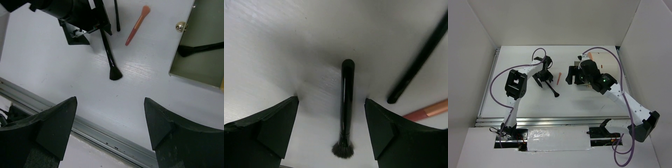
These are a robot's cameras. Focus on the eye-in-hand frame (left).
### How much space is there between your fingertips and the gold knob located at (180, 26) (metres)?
0.249 metres

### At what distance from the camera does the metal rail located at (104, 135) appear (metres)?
0.427 metres

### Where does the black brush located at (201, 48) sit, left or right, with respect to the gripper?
Right

